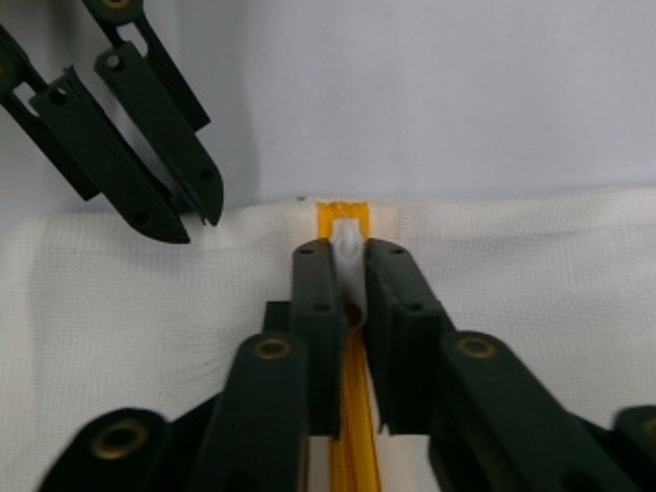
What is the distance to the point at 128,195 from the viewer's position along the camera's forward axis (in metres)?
0.093

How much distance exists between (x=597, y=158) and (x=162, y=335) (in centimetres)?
12.5

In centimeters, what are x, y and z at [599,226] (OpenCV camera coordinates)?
(7.2, -0.5, 12.0)

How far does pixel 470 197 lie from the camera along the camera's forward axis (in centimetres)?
12.1

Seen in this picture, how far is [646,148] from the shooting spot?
127 mm

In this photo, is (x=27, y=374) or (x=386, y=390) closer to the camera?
(x=386, y=390)

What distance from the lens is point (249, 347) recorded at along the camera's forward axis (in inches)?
2.53

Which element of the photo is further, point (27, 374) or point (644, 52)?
point (644, 52)

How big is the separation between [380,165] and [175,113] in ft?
0.181

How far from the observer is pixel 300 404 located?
0.176ft

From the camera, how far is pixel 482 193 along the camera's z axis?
0.398ft

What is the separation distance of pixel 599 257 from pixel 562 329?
0.072 ft

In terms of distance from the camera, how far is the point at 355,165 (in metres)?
0.121

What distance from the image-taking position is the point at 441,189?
4.76 inches

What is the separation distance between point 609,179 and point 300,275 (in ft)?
0.316

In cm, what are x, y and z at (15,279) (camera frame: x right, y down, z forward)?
(-8.0, 0.9, 11.0)

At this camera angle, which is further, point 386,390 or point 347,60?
point 347,60
